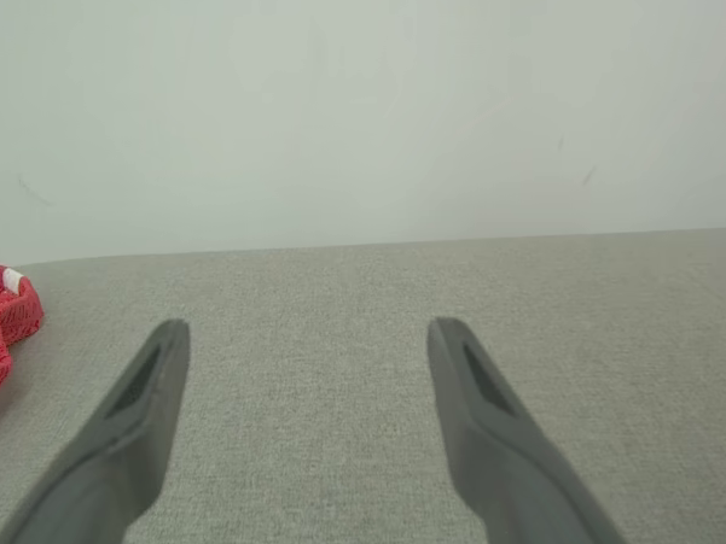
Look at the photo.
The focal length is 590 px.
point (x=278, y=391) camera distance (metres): 0.29
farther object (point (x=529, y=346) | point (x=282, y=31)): point (x=282, y=31)
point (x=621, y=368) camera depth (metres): 0.30
